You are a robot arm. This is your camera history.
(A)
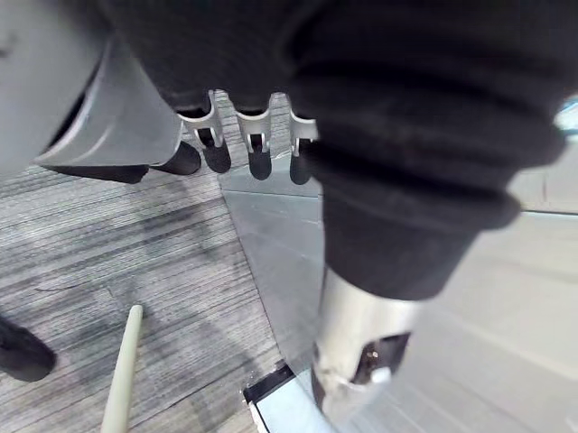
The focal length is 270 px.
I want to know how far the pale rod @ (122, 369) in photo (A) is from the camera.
Approx. 0.387 m
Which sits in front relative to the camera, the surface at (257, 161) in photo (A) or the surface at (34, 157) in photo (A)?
The surface at (34, 157) in photo (A)
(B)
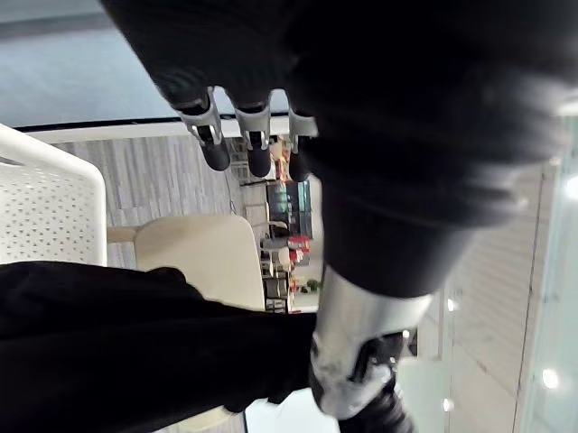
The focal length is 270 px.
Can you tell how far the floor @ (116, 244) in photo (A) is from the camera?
Approx. 0.520 m
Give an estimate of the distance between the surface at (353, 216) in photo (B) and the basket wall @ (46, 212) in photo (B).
Approx. 0.412 m
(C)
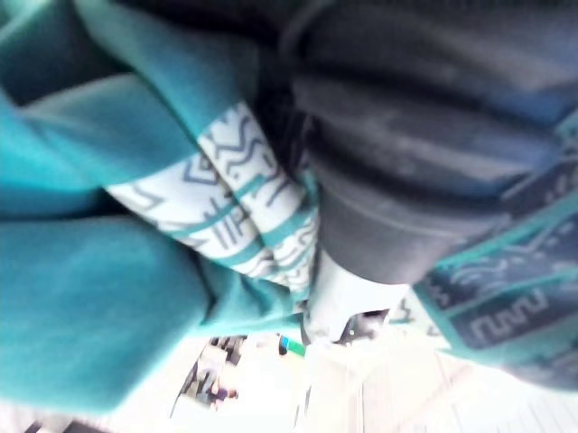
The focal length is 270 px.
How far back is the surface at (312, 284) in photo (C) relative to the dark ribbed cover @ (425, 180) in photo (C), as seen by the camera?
Approx. 0.038 m
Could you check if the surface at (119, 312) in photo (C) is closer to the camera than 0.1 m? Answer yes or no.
Yes
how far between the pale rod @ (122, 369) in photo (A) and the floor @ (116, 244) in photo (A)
Approx. 0.235 m
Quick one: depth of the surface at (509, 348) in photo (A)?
Approx. 0.114 m
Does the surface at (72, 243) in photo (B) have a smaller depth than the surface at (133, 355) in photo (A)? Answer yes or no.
Yes
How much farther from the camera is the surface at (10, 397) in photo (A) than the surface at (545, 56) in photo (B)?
0.422 m
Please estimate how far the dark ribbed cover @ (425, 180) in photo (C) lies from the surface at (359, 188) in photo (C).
Approx. 0.013 m
